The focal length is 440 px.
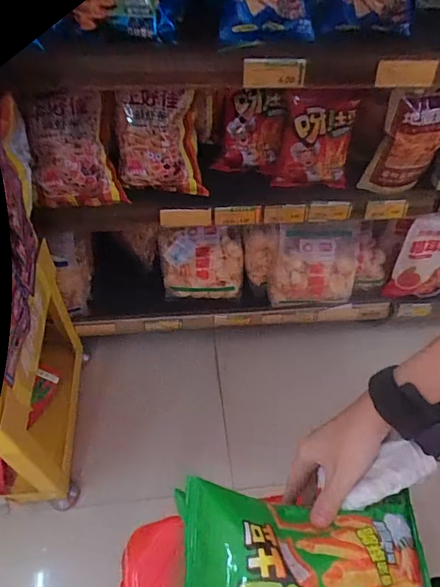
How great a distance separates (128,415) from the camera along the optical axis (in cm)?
100.8

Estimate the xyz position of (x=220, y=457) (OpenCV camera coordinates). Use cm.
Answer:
(0.2, 36.3, 98.4)

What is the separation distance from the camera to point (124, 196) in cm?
79.2

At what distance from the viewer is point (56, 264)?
0.83m

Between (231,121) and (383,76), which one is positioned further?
(231,121)

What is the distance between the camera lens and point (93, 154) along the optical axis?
737mm

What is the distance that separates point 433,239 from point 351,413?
69.0 centimetres

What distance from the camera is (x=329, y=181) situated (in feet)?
2.79

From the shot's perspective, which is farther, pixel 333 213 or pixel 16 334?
pixel 333 213

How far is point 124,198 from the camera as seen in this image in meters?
0.79

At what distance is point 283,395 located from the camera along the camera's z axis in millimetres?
1055

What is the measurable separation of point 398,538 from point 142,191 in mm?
649

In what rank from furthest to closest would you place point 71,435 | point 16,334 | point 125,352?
point 125,352 > point 71,435 > point 16,334

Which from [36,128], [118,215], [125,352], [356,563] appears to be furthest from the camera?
[125,352]

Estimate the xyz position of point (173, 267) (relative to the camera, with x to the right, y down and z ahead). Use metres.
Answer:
(-0.104, -0.058, 0.979)

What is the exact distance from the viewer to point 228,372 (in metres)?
1.07

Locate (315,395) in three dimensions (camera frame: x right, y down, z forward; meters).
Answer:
(0.226, 0.243, 1.055)

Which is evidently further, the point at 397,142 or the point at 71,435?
the point at 71,435

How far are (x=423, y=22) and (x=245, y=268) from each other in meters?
0.56

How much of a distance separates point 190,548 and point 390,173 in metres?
0.72

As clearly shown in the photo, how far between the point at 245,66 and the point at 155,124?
0.20 meters

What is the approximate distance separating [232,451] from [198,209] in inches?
21.37

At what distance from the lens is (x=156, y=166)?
2.500 ft
